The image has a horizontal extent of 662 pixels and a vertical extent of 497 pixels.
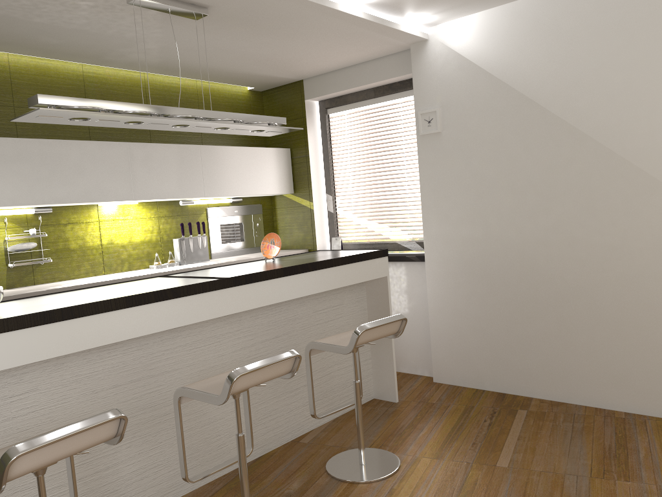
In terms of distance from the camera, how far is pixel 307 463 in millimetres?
3327

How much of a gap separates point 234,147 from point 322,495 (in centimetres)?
308

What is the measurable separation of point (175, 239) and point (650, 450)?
3662 mm

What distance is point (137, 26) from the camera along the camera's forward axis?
3528mm

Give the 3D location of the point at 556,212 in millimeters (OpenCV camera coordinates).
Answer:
(1513, -241, 3851)

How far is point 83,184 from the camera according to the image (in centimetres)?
397

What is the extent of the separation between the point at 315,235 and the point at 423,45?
1969mm

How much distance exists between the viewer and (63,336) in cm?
238

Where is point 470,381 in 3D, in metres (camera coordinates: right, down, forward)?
(1.07, 1.02, 4.40)

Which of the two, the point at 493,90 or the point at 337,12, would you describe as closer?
the point at 337,12

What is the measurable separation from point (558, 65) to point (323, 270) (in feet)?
6.66

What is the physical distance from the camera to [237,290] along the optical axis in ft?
10.1

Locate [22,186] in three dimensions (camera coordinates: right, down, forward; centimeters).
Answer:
(-197, -40, 367)

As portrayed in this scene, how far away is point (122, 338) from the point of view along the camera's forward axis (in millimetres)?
2584

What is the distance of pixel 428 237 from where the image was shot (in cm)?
452

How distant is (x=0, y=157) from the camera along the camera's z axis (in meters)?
3.58

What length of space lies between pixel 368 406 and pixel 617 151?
2394mm

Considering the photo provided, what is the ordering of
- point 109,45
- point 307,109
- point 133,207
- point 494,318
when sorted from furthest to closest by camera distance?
point 307,109 → point 133,207 → point 494,318 → point 109,45

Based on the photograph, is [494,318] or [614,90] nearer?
[614,90]

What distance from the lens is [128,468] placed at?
282 centimetres

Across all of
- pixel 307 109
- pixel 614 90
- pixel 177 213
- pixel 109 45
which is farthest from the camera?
pixel 307 109

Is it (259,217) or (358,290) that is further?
(259,217)

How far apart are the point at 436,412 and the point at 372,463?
0.88 meters
